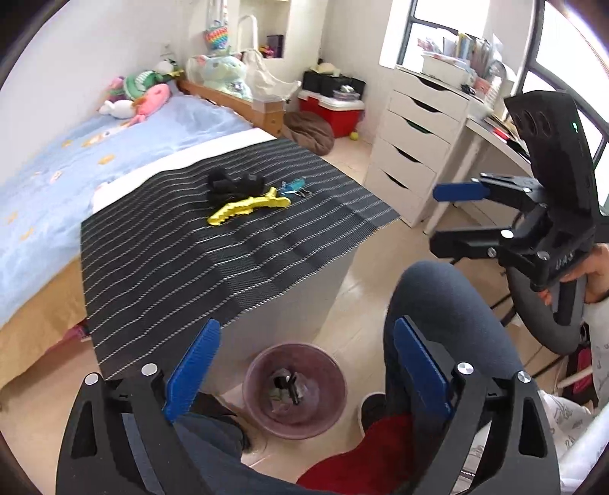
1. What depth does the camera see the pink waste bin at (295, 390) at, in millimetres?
About 549 millimetres
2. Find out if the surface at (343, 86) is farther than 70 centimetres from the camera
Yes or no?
Yes
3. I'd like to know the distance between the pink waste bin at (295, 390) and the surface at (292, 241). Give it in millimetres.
About 463 millimetres
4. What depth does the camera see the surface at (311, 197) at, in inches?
About 12.8 inches
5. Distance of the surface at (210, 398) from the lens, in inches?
About 19.3 inches
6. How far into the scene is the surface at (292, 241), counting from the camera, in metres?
About 0.271 metres
